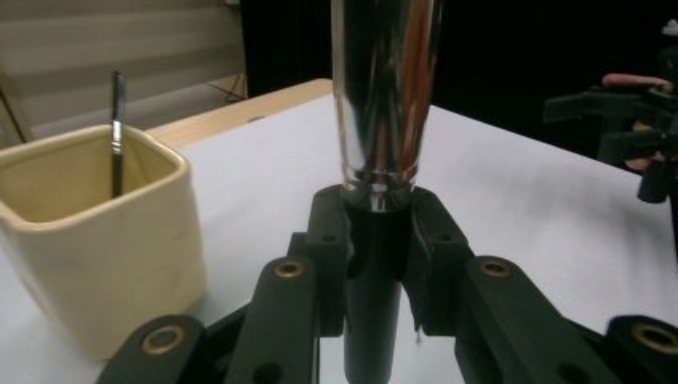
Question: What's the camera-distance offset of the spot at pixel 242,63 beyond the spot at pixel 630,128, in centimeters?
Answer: 153.9

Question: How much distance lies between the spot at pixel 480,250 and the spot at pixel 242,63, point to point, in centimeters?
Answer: 184.8

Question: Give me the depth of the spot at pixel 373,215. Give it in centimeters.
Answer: 8.2

